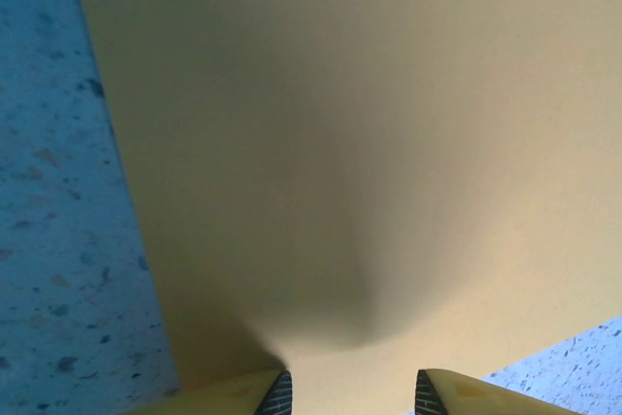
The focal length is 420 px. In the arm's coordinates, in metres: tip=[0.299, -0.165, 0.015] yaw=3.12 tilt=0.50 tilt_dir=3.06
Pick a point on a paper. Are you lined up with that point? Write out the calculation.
Paper: at (394, 176)
Where the gripper would land: (337, 369)
Error right in the picture: about 0.013 m
Error up in the picture: about 0.046 m
Picture right, in the arm's axes = (cos(yaw), sin(yaw)) = (cos(3.12), sin(3.12)) = (-1.000, 0.022)
Picture up, in the arm's axes = (-sin(yaw), cos(yaw)) = (-0.022, -1.000)
Move = error right * picture right + error up * picture up = 0.013 * (-1.000, 0.022) + 0.046 * (-0.022, -1.000) = (-0.014, -0.046) m
Goal = tip + move = (0.299, -0.165) + (-0.014, -0.046) = (0.285, -0.211) m
Distance to move = sqrt((-0.014)^2 + (-0.046)^2) = 0.048 m
Lined up (within 0.02 m)? 0.048 >= 0.02, so no
